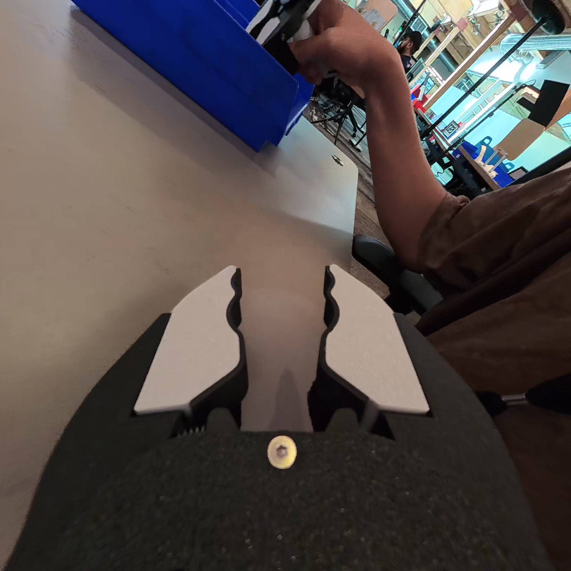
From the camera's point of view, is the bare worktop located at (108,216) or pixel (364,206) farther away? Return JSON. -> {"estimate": "pixel (364,206)"}
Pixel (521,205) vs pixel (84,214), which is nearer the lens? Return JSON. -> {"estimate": "pixel (84,214)"}
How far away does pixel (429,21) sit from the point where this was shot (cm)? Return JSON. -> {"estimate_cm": 456.5}
